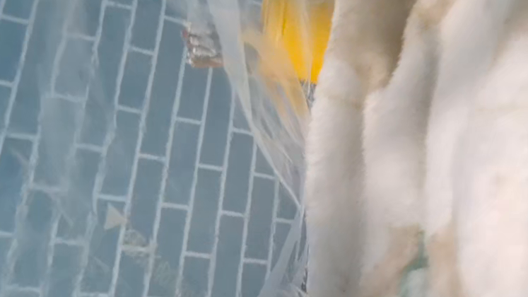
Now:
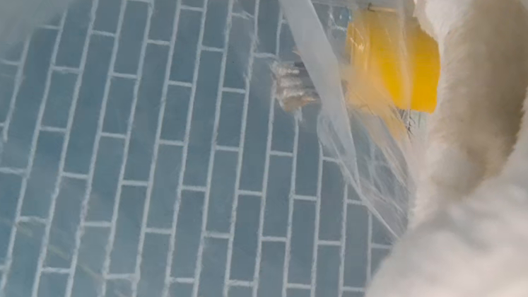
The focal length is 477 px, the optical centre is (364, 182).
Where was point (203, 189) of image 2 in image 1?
[101, 148]
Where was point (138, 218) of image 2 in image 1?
[22, 172]
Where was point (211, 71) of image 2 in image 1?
[118, 28]
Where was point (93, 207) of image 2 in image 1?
out of view
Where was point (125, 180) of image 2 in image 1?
[10, 131]
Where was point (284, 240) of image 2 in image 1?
[185, 207]
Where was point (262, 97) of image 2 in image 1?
[172, 62]
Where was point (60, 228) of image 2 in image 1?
out of view
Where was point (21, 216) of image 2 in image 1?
out of view
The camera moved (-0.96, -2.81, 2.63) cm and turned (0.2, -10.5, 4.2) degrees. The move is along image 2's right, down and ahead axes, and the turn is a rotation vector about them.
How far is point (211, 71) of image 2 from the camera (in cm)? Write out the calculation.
Same point in image 1: (118, 28)
Lens distortion: small, but non-square pixels can throw off triangulation
Estimated depth ≈ 73.6 cm
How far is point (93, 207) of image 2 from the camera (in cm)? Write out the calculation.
Same point in image 1: out of view, so can't triangulate
Estimated depth ≈ 66.1 cm
